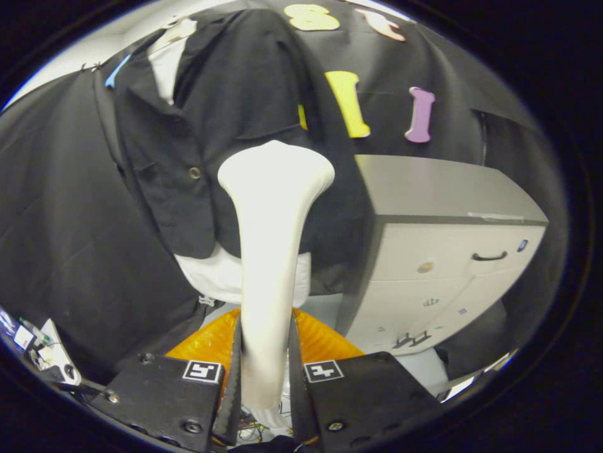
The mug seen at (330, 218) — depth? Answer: I'd need a view that shows the mug, and this one doesn't.
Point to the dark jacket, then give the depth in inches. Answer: (218, 126), 8.7 inches
